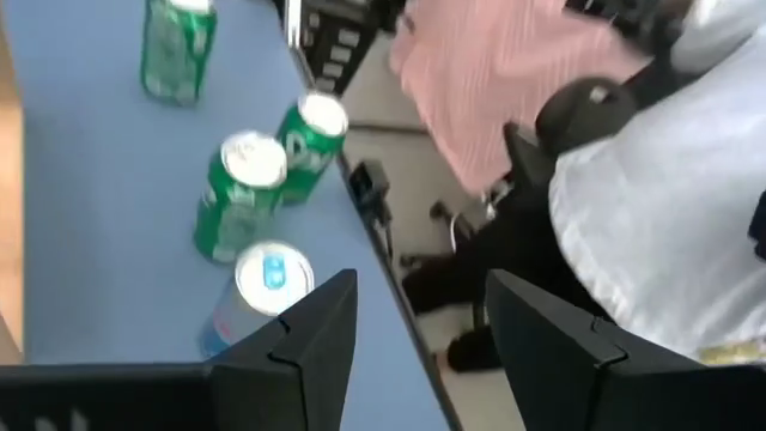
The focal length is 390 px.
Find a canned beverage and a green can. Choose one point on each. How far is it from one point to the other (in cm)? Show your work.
Canned beverage: pixel (180, 19), depth ~ 37.0 cm
Green can: pixel (241, 199), depth ~ 31.1 cm
Difference in the image plane ~ 19.5 cm
Depth difference = 37.0 - 31.1 = 5.9 cm
Straight-line distance = sqrt(difference in the image plane**2 + depth difference**2) = sqrt(19.5**2 + 5.9**2) = 20.4 cm
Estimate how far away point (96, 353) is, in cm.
29.1
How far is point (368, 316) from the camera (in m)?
0.451
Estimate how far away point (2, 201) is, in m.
0.312
